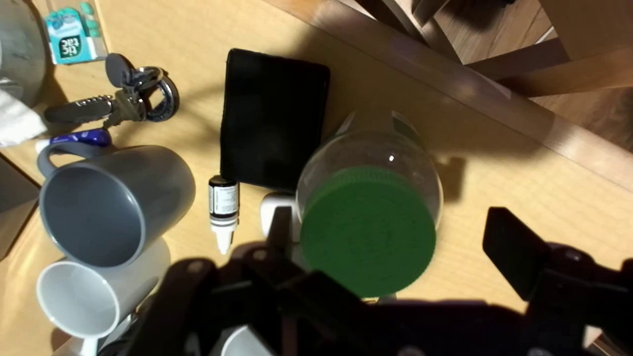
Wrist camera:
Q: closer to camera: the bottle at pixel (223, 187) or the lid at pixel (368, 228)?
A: It's the lid.
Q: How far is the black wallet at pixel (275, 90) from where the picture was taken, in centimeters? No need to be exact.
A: 29 cm from the camera.
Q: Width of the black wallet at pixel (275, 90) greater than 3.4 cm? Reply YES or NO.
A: YES
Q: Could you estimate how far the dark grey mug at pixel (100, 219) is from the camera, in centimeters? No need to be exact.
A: It's 32 cm away.
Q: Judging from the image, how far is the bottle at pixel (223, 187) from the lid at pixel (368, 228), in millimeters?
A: ~196 mm
